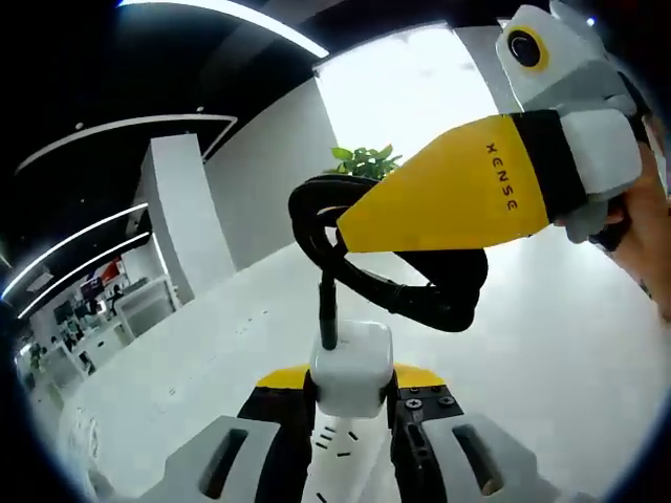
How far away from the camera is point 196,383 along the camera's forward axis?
9.08 inches

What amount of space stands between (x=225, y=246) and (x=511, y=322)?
301.6 cm

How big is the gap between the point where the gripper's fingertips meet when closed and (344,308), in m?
0.211

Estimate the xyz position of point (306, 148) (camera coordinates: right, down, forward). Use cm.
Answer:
(-43.6, -131.0, 224.4)

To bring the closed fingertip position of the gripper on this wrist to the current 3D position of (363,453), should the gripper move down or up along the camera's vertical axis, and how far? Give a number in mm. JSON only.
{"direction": "down", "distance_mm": 61}

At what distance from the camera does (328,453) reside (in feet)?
0.312

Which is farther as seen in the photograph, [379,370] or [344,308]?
[344,308]

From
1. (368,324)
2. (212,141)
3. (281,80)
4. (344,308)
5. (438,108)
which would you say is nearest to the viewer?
(368,324)

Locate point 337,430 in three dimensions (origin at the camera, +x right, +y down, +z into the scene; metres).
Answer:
(-0.005, 0.105, 0.111)

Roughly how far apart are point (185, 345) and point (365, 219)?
0.496 metres

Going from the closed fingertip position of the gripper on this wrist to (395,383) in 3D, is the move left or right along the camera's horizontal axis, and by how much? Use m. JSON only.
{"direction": "right", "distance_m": 0.025}

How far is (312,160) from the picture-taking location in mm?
2279

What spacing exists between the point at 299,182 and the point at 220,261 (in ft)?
4.608

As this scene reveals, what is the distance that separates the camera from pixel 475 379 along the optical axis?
13.6 cm

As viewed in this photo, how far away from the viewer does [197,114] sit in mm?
1763

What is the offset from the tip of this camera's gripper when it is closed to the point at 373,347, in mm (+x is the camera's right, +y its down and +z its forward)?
(15, -13, -31)

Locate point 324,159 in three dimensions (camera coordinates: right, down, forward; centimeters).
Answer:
(-22.6, -113.9, 223.2)

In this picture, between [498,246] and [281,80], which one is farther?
[281,80]

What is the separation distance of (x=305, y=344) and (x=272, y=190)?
2700 millimetres

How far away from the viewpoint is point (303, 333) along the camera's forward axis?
299 mm

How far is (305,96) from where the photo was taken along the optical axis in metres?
1.996

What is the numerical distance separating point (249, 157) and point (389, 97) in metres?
1.936

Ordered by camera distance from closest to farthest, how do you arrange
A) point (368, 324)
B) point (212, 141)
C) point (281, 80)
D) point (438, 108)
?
1. point (368, 324)
2. point (438, 108)
3. point (281, 80)
4. point (212, 141)

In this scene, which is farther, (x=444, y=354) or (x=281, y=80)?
(x=281, y=80)

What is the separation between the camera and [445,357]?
17.2 cm

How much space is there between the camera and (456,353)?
0.171 m

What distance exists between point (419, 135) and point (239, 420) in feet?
7.634
